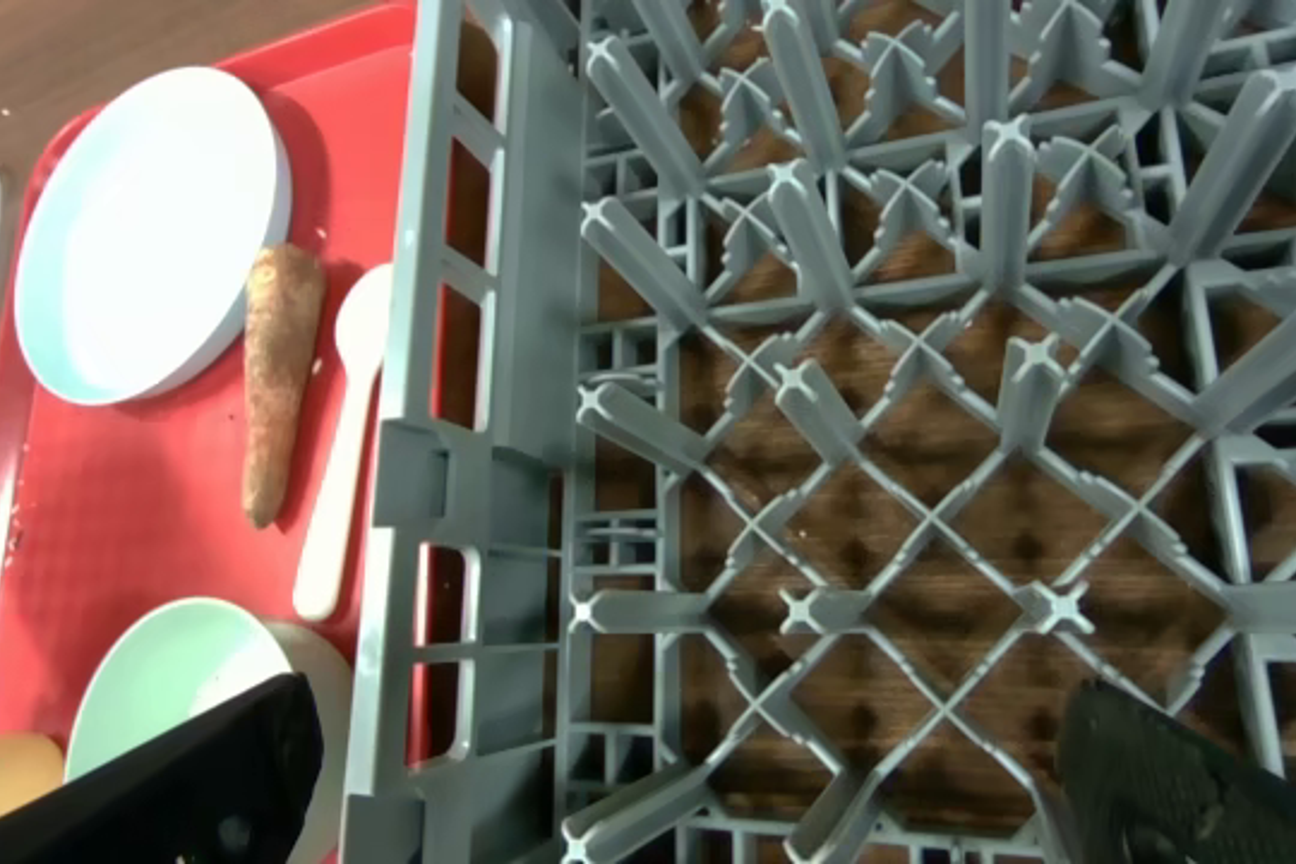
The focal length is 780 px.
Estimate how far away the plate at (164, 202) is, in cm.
39.3
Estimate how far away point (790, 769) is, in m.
0.24
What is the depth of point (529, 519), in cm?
26.5
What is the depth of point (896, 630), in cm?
24.6
